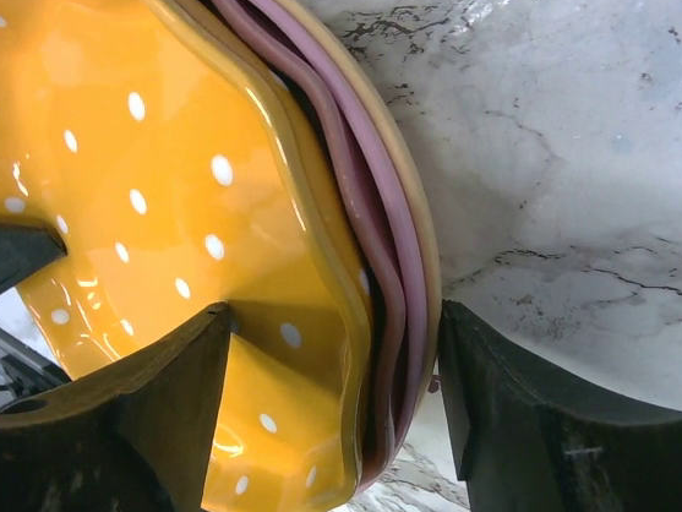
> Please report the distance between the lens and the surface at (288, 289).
It's 12.5 centimetres away.
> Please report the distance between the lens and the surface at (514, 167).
It's 12.9 centimetres away.
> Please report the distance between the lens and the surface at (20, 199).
It's 20.3 centimetres away.
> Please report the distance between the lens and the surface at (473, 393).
It's 10.9 centimetres away.
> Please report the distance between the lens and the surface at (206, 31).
It's 10.0 centimetres away.
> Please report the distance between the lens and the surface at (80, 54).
It's 14.3 centimetres away.
